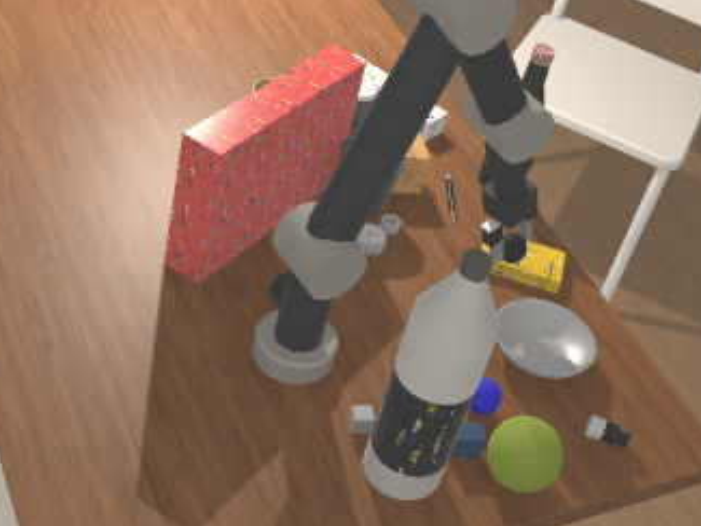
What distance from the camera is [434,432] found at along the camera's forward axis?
3.985ft

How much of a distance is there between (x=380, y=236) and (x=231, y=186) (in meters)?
0.254

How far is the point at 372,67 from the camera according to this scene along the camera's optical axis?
1.840 m

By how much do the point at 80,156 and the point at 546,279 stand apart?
632 mm

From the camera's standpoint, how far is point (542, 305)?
5.001 feet

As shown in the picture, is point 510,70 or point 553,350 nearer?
point 510,70

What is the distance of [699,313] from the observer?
2.831 meters

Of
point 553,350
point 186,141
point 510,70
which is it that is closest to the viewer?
point 510,70

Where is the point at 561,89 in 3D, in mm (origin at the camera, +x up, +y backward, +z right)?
(377, -2568, 458)

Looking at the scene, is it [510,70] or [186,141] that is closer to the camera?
[510,70]

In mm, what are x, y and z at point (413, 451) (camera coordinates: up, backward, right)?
(-193, -1235, 64)

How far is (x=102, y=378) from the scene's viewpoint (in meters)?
1.331

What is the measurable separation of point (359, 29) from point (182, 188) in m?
0.697

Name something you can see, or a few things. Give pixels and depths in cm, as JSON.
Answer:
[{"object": "bowl", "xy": [544, 339], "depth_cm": 151.2}, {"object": "box", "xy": [259, 160], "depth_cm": 142.7}, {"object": "bottle", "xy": [434, 380], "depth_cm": 116.6}]

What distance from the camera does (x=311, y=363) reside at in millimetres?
1361

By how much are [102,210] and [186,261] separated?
15.1 cm

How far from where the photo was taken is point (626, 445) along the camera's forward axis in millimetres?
1386

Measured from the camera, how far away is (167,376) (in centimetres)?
135.1
